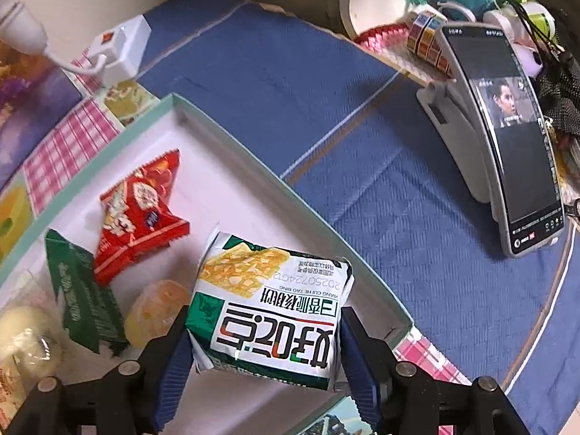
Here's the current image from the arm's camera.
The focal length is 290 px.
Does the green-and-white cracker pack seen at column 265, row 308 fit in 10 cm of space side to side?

Yes.

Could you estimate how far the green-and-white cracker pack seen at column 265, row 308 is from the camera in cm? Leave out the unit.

10.6

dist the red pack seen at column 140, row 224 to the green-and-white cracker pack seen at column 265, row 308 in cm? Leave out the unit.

9.5

